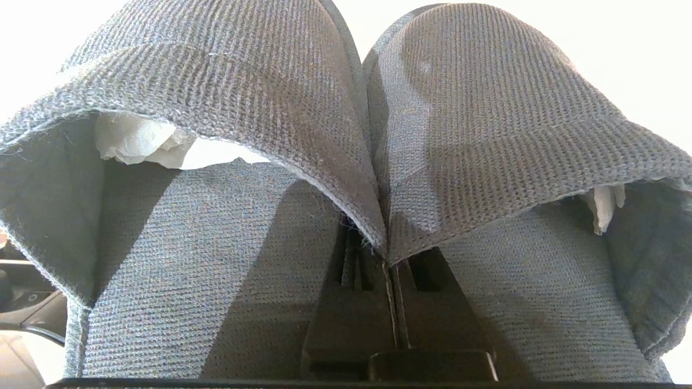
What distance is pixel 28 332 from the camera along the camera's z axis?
23.0cm

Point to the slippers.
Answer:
(346, 135)

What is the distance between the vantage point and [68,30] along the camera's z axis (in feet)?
1.25
